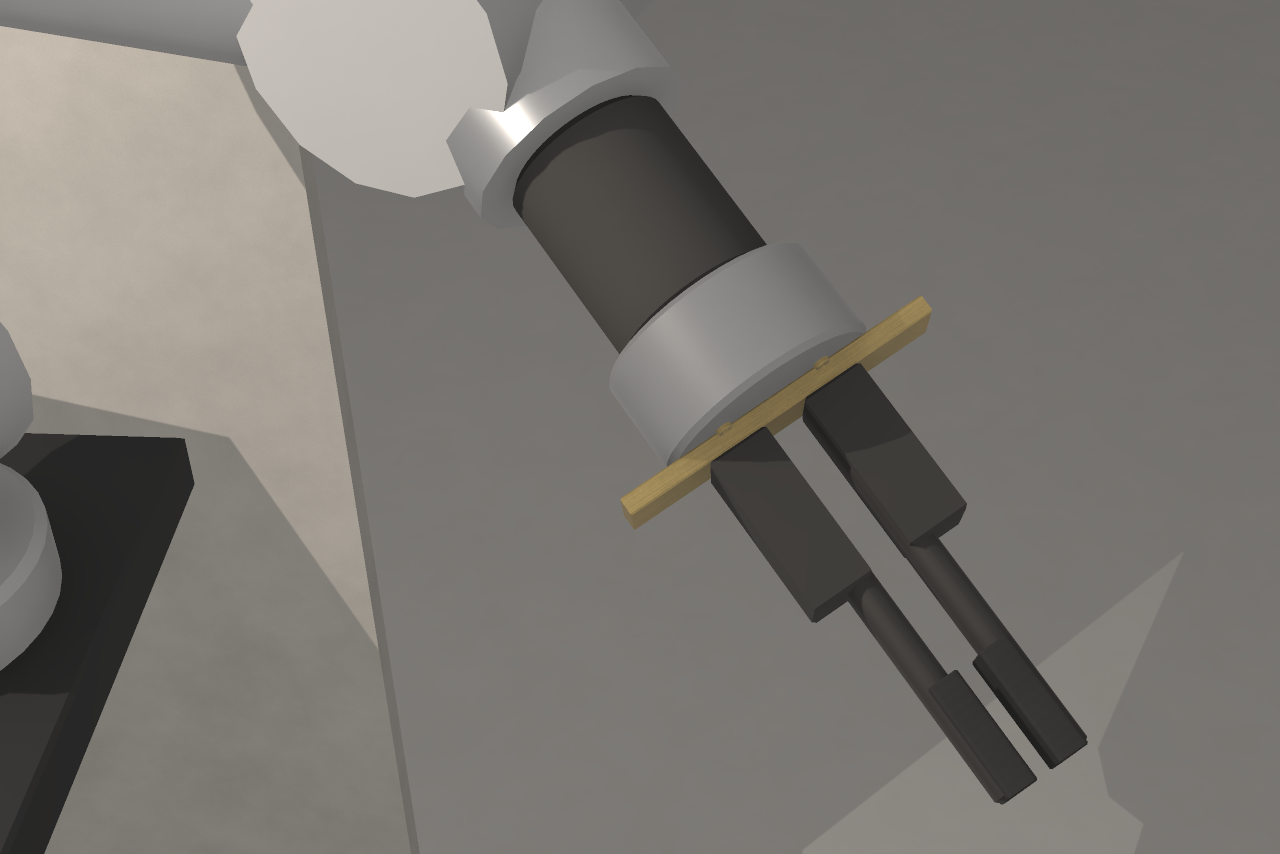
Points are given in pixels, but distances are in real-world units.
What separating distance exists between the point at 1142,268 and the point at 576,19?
1.974 metres

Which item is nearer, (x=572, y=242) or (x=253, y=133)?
(x=572, y=242)

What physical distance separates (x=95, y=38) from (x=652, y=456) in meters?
1.588

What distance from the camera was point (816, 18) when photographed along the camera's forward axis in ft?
9.826

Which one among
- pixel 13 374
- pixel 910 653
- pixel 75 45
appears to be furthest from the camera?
pixel 75 45

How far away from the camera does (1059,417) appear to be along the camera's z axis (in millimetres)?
2230

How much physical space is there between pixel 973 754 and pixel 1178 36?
2.550 meters

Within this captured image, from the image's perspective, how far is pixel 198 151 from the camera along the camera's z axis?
1.029 m

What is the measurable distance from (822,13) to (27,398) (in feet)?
7.807

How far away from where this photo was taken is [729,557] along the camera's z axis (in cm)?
206.7

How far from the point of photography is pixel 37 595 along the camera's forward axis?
0.776 meters

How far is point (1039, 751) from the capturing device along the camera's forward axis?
559mm

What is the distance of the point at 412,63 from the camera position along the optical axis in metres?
0.584

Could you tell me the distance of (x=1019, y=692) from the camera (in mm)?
549

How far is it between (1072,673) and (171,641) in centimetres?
97.6

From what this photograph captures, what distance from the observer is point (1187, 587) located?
2.010 meters

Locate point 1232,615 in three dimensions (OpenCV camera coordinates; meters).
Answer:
(0.583, 0.185, 1.976)

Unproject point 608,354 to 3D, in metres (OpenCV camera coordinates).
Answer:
(-0.037, -0.085, 2.350)

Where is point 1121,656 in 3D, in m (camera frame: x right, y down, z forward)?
(0.464, 0.221, 1.937)

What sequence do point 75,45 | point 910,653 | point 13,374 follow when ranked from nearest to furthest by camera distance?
point 910,653, point 13,374, point 75,45

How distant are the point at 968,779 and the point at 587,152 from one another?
1.342 m

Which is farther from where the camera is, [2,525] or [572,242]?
[2,525]

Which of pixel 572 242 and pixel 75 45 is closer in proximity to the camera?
pixel 572 242
